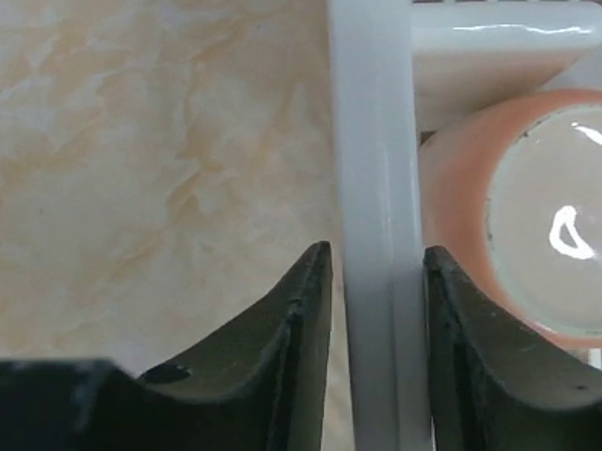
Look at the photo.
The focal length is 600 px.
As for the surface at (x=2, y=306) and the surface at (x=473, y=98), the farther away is the surface at (x=2, y=306).
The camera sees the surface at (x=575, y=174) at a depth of 17 cm.
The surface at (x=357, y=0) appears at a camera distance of 12 cm.
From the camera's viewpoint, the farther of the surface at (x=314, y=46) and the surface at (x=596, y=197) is the surface at (x=314, y=46).
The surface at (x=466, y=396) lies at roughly 7 cm from the camera.
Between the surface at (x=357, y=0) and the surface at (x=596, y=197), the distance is 10 cm.
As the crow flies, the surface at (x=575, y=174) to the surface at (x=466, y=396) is 12 cm.
